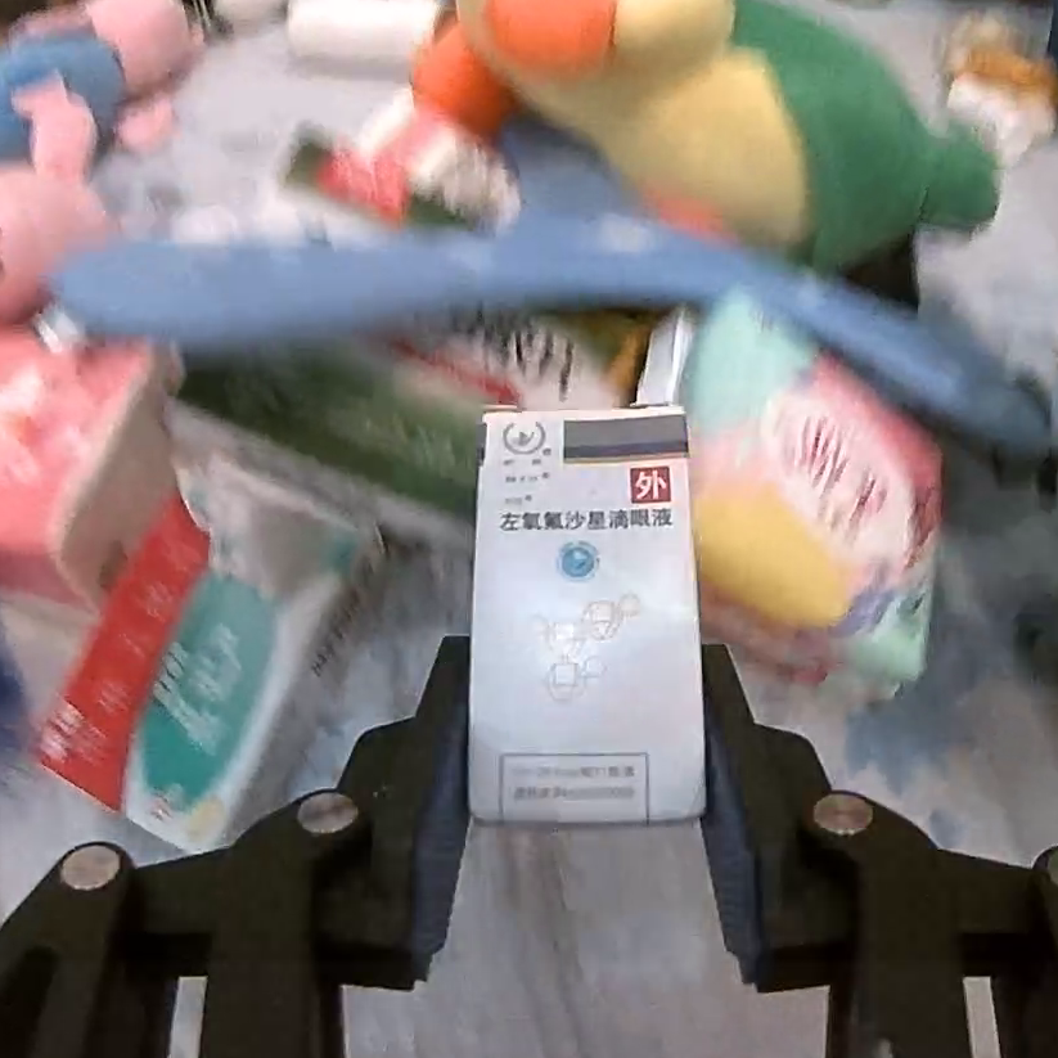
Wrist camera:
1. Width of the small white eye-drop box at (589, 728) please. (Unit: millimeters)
About 29 millimeters across.
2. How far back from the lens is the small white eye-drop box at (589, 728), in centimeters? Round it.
Looks like 9 centimeters.
